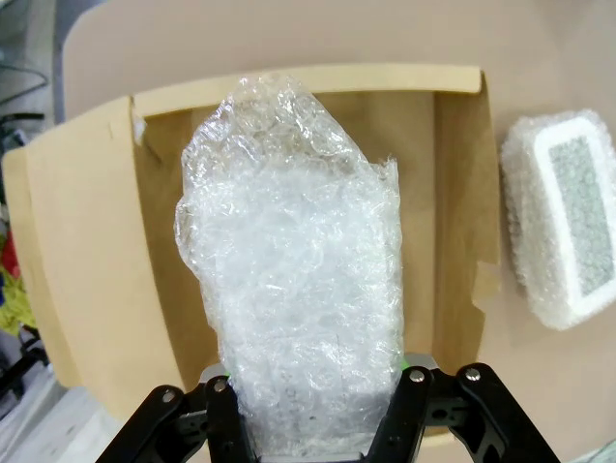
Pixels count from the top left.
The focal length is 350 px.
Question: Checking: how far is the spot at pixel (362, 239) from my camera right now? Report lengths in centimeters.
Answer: 8.9 centimeters

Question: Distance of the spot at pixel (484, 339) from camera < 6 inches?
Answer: no

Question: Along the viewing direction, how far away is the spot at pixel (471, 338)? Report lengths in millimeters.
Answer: 200 millimeters

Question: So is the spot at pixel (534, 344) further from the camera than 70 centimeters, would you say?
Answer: no

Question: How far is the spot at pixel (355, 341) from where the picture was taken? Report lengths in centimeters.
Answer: 9.4 centimeters

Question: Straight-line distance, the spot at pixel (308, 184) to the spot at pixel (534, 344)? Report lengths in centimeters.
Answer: 31.7 centimeters

